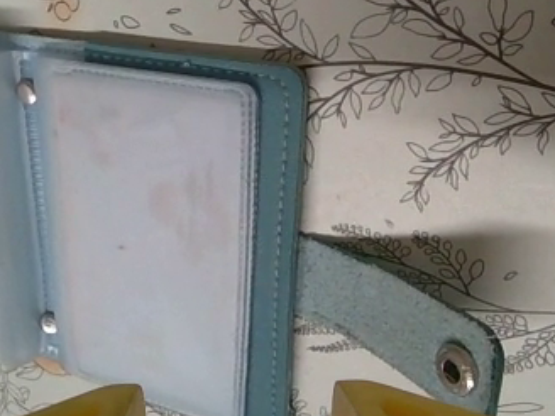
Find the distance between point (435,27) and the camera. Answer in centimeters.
13.0 centimetres, roughly.
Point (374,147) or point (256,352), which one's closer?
That's point (374,147).
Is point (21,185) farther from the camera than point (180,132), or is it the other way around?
It's point (21,185).
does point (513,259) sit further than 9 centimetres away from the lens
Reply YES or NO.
YES
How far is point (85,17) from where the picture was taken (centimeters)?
16.0 centimetres from the camera.
